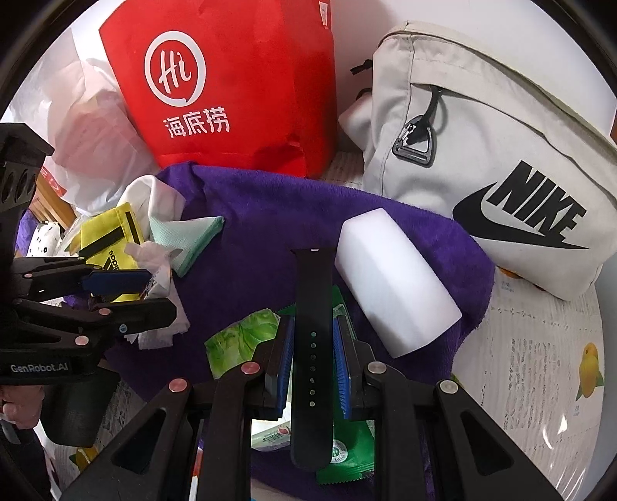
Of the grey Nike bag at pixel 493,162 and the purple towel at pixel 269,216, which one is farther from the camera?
purple towel
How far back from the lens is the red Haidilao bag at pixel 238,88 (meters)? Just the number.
0.144
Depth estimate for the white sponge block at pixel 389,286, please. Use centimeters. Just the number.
11.4
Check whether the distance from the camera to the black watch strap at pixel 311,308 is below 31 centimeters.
yep
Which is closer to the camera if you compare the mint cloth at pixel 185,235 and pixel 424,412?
pixel 424,412
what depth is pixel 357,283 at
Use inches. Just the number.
5.6
